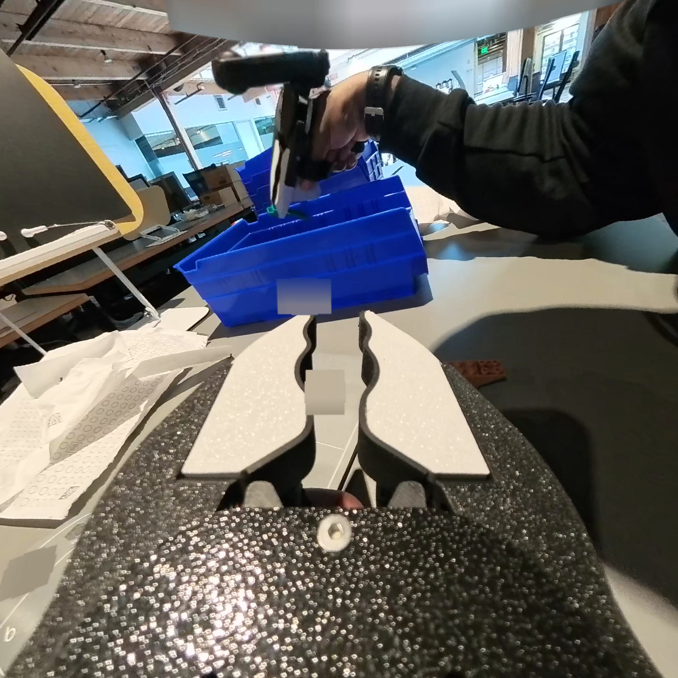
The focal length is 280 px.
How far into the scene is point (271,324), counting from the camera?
379 millimetres from the camera.
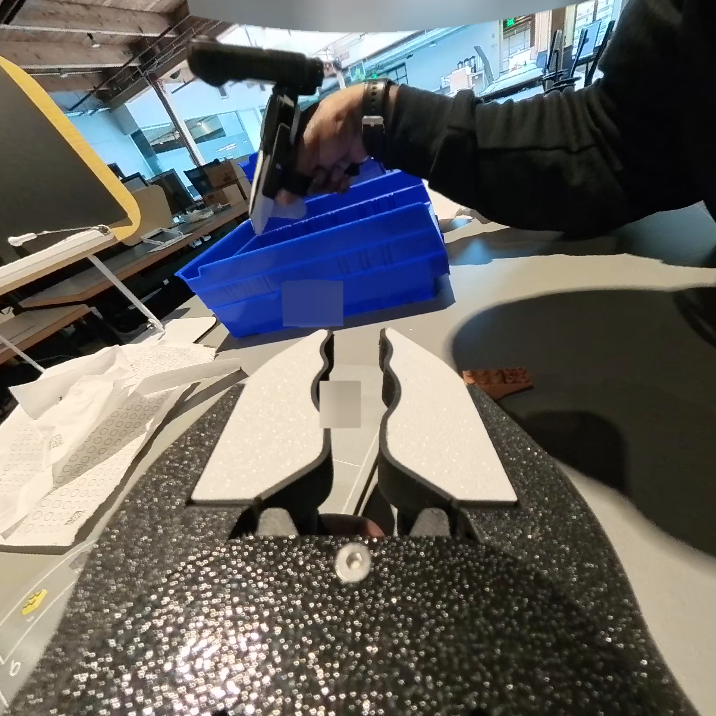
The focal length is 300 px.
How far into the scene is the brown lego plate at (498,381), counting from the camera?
197 millimetres from the camera.
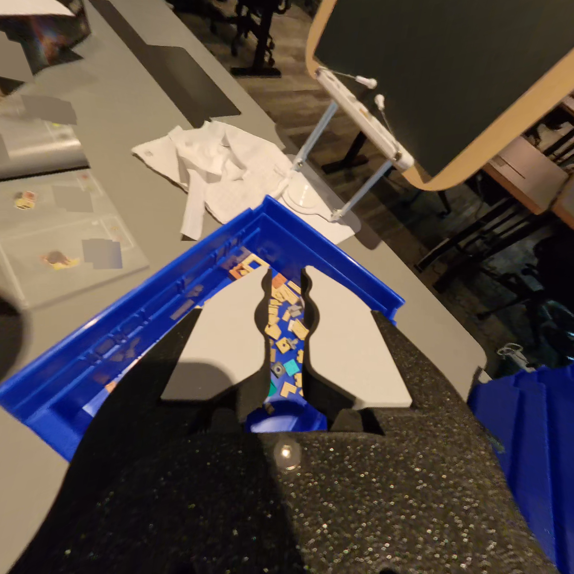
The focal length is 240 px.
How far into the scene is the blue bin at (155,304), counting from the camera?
227 millimetres from the camera.
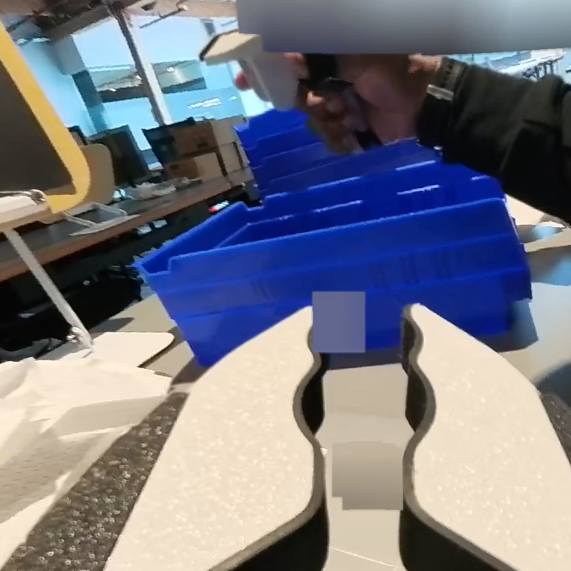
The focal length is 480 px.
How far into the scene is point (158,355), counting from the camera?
498 millimetres from the camera.
